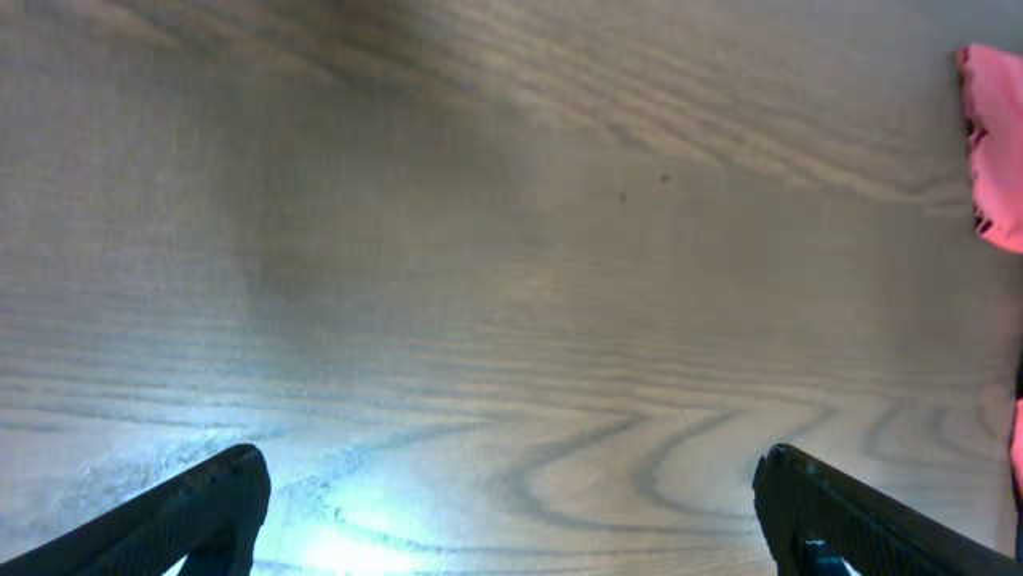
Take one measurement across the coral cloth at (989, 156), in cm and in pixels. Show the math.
Actual size ≈ 19.3 cm
Endpoints: (989, 47), (989, 240)
Size in pixels = 240 - 47 = 193 px
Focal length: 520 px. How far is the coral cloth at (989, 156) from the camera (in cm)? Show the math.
Distance from the camera = focal length × actual size / size in pixels = 520 × 19.3 / 193 = 52.0 cm
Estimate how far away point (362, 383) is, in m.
0.28
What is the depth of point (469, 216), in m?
0.30
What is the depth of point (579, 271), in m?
0.33
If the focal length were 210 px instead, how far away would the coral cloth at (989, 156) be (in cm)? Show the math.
Distance from the camera = focal length × actual size / size in pixels = 210 × 19.3 / 193 = 21.0 cm
